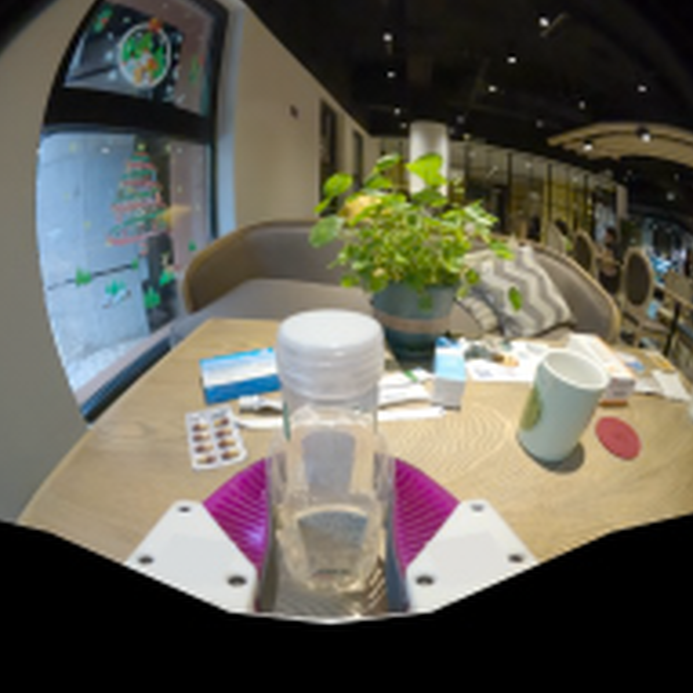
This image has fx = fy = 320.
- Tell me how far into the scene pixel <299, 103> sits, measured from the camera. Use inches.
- Around 87.4 inches.
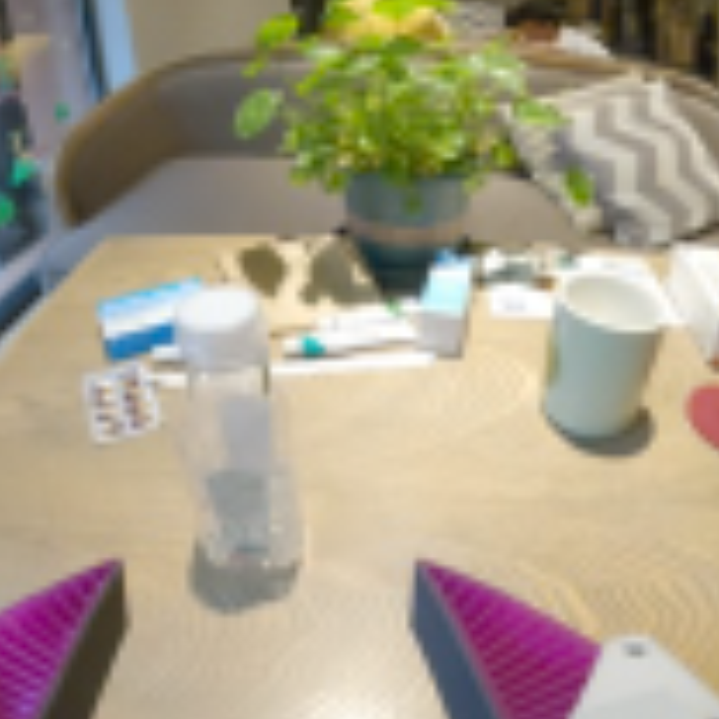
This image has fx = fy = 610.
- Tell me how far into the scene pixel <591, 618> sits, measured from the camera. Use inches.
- Around 11.8 inches.
